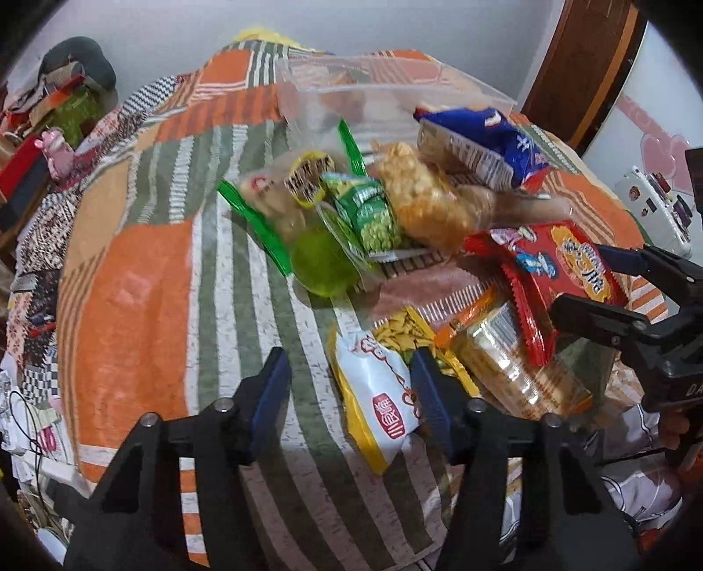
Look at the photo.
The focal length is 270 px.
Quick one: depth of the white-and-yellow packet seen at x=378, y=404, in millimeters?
98 millimeters.

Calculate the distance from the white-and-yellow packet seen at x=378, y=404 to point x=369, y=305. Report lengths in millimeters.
73 millimeters.

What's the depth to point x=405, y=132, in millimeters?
235 millimeters.

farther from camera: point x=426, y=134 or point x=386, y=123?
Point x=386, y=123.

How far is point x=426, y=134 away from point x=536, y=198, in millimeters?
99 millimeters.

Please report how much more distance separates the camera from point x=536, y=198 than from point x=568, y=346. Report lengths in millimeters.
35 millimeters.

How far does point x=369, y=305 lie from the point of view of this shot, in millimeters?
163 millimeters.

